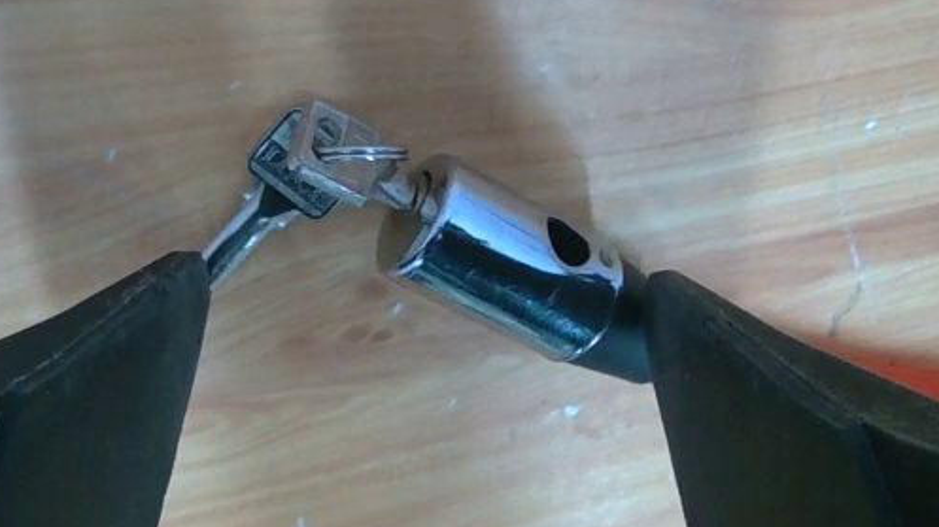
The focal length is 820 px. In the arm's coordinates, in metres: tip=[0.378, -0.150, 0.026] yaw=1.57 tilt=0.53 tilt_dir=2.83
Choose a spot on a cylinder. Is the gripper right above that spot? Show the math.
Cylinder: pixel (480, 250)
Where the gripper would land: (422, 279)
Error right in the picture ≈ 0.009 m
Error up in the picture ≈ 0.009 m
Picture right, in the arm's axes = (cos(yaw), sin(yaw)) = (cos(1.57), sin(1.57)) = (0.001, 1.000)
Picture up, in the arm's axes = (-sin(yaw), cos(yaw)) = (-1.000, 0.001)
Move = error right · picture right + error up · picture up = 0.009 · (0.001, 1.000) + 0.009 · (-1.000, 0.001) = (-0.009, 0.009) m
Goal = tip + move = (0.378, -0.150) + (-0.009, 0.009) = (0.369, -0.141) m
Distance to move = √((-0.009)² + 0.009²) = 0.013 m
Lined up (within 0.02 m)? 0.013 < 0.02, so yes
